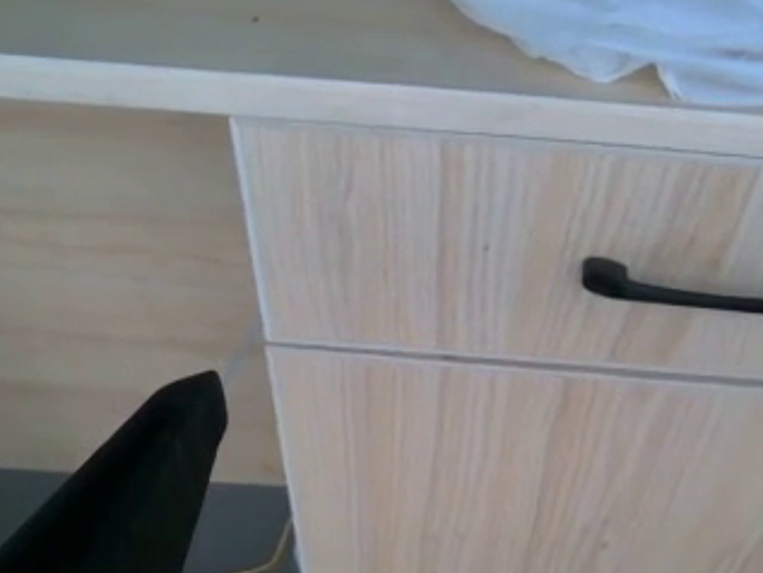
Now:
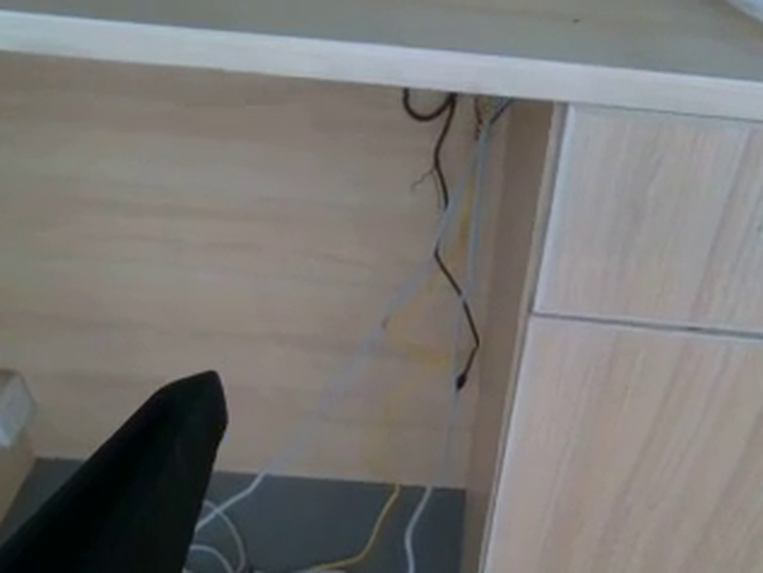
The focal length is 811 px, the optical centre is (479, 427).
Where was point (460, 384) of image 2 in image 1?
hidden
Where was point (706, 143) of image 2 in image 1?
[394, 156]
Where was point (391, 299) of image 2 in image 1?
hidden
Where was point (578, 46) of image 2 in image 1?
[239, 49]
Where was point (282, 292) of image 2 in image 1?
[167, 296]
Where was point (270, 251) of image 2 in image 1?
[149, 254]
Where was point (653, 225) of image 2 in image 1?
[365, 246]
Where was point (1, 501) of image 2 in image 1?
out of view
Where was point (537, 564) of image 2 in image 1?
out of view
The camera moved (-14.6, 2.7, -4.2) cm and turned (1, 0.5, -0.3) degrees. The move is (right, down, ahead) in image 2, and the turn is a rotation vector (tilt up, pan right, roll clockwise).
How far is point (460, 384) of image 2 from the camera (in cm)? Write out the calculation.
Same point in image 1: hidden, so can't triangulate
Depth: about 119.0 cm
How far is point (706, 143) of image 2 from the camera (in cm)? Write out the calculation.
Same point in image 1: (394, 156)
Lens distortion: small
With the camera's turn undone = (394, 156) rotated by (-1, -0.5, 0.3) degrees = (389, 171)
Shift in x = 389 - 706 = -317 px
Pixels from centre = 389 - 479 = -90 px
Depth = (focal length * move right - pixels from centre * move ahead) / shift = (811 * (-14.6) - (-90) * (-4.2)) / (-317) = (-11840.6 - 378) / (-317) = -12218.6 / (-317) = 38.5 cm
